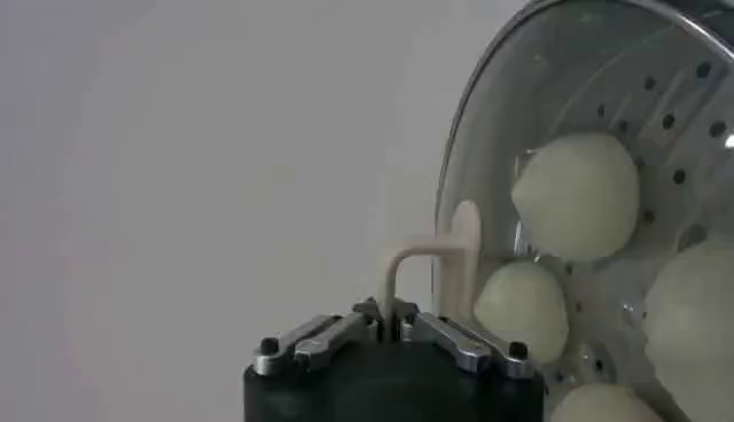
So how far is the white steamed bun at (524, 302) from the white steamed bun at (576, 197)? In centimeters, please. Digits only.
9.0
